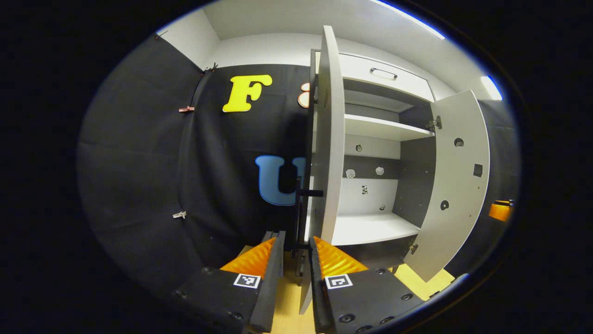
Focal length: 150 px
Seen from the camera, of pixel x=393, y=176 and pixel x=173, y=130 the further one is pixel x=173, y=130.
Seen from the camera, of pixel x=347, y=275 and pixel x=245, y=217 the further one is pixel x=245, y=217.
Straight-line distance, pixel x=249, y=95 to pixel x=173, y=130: forty-two centimetres.
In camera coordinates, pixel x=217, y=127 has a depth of fifty-six centimetres.
